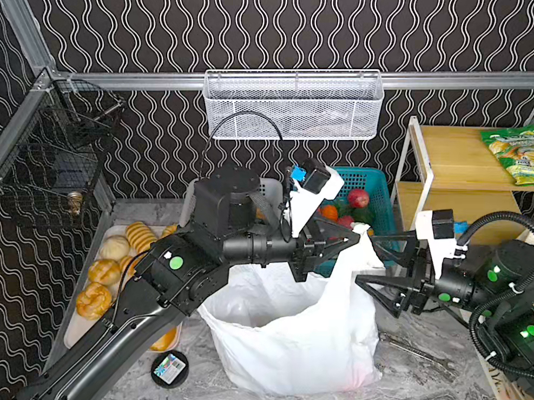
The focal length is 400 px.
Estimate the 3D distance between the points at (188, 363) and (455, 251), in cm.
61.9
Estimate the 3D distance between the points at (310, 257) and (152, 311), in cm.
19.4
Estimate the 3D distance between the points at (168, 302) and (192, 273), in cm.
3.9
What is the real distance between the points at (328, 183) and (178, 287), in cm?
20.9
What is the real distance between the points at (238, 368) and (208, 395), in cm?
15.0
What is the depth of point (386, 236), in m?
0.626
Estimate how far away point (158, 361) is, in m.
0.893
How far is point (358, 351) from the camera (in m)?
0.761
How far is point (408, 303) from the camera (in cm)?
54.3
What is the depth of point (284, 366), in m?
0.770
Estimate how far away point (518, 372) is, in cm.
50.8
